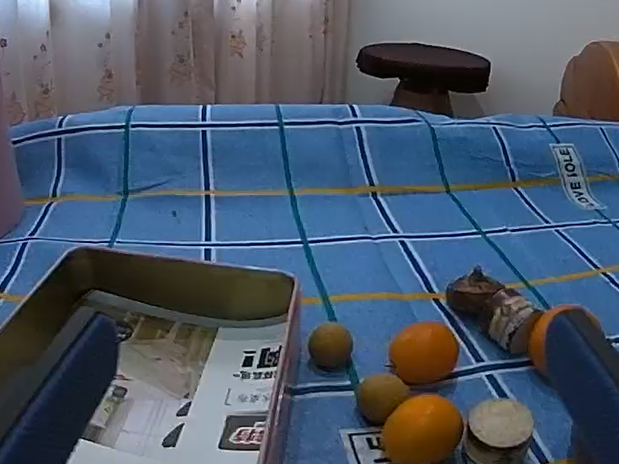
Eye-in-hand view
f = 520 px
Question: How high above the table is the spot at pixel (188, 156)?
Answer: 2.7 centimeters

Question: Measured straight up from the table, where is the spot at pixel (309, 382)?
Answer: 0.0 centimeters

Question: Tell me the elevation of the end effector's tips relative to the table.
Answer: 13.2 centimeters

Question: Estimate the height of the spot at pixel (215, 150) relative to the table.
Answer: 3.1 centimeters

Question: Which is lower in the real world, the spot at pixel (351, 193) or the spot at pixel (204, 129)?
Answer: the spot at pixel (351, 193)

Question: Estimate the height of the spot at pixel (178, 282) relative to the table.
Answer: 2.7 centimeters

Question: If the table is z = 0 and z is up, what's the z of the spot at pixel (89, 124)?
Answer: 5.0 centimeters

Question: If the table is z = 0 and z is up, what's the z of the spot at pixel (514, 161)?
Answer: 2.6 centimeters

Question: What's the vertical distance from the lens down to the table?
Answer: 21.5 centimeters

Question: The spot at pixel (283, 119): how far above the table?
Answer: 5.3 centimeters

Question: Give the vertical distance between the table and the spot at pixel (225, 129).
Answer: 4.6 centimeters

